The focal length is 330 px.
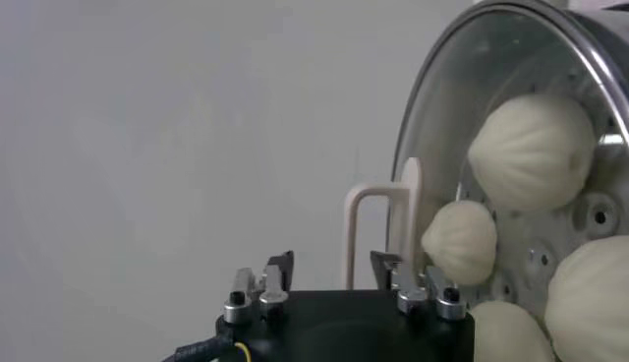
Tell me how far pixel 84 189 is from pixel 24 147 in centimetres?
11.8

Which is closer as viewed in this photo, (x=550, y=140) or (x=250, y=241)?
(x=550, y=140)

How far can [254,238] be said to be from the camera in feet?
1.793

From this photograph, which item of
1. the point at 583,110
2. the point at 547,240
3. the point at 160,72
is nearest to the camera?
the point at 583,110

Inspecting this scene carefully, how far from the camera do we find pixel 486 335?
21.3cm

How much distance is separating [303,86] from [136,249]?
391mm

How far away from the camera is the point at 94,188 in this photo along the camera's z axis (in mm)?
537

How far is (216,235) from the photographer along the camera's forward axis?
546mm

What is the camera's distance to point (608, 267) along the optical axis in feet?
0.417

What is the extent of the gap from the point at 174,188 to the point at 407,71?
43.0cm

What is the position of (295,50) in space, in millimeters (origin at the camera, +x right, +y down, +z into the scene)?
(-31, -220, 527)

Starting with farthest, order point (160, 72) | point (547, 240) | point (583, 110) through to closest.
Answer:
1. point (160, 72)
2. point (547, 240)
3. point (583, 110)

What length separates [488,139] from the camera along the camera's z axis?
0.216 m

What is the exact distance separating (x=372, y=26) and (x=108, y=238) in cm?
56.2

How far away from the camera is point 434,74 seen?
10.10 inches

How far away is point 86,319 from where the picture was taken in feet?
1.798

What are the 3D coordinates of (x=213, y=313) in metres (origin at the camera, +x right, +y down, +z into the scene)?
(-0.173, 0.217, 0.554)

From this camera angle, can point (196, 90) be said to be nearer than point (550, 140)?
No

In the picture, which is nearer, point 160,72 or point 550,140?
point 550,140

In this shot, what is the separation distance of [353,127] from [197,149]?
0.261 metres

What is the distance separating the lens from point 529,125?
20.1 centimetres

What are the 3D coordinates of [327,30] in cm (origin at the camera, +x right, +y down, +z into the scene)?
(2.1, -25.2, 52.5)

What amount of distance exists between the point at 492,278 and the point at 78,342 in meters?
0.649
